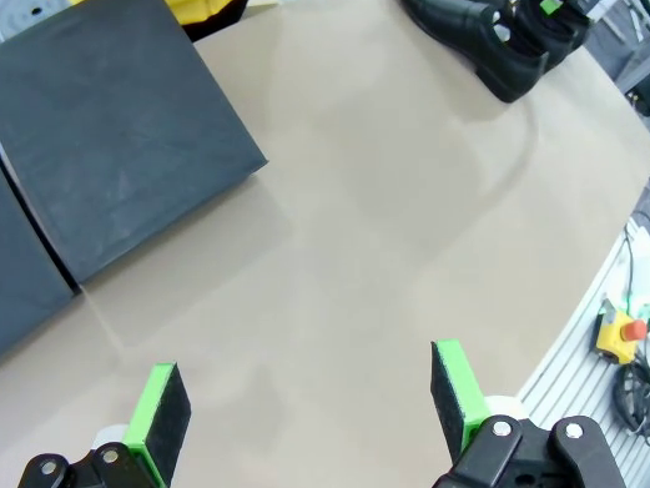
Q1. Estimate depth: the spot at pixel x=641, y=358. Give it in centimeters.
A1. 72.2 cm

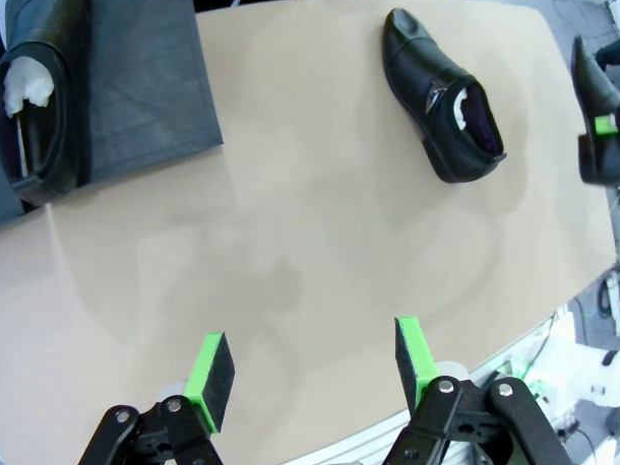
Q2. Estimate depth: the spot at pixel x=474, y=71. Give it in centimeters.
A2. 53.4 cm

